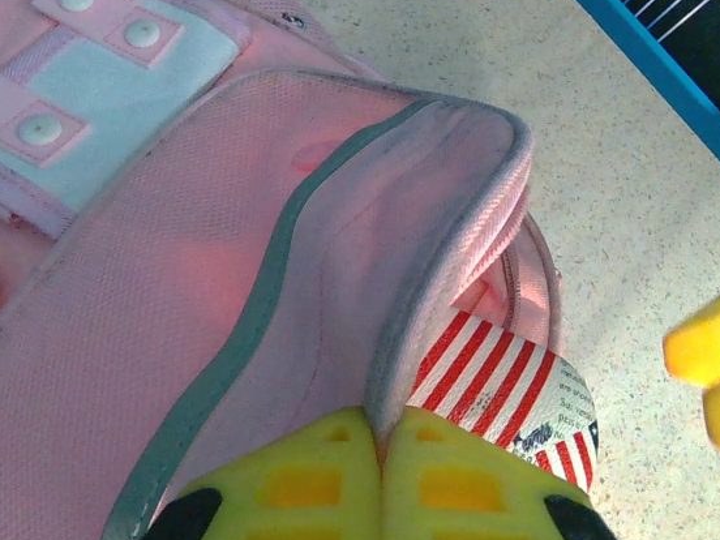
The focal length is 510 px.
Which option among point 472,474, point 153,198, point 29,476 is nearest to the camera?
point 472,474

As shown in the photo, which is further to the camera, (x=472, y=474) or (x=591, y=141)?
(x=591, y=141)

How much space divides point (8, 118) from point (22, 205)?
40 mm

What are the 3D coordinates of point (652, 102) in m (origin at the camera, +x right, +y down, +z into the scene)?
(0.287, -0.164, 0.480)

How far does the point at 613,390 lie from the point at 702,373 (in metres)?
0.205

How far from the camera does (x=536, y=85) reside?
436mm

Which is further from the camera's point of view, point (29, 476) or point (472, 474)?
point (29, 476)

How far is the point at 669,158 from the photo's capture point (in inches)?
18.15

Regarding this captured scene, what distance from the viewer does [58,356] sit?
16.7 centimetres

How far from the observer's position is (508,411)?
15.4 centimetres

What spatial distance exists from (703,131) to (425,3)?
32.0cm

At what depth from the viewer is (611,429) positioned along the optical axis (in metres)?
0.350

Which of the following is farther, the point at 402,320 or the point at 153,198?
the point at 153,198

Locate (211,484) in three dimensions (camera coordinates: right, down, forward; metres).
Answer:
(-0.019, 0.027, 0.066)

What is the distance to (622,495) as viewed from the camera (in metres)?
0.337

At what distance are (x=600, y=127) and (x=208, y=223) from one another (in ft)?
1.270

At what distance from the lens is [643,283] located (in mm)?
402

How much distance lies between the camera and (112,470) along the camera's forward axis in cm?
15.9

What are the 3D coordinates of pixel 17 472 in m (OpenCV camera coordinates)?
(-0.101, 0.060, 0.154)

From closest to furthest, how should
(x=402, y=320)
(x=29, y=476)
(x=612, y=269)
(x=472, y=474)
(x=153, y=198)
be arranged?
(x=472, y=474)
(x=402, y=320)
(x=29, y=476)
(x=153, y=198)
(x=612, y=269)

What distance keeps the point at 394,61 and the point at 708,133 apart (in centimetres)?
35.2

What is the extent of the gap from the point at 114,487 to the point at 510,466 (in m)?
0.135

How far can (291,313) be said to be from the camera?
0.144 m
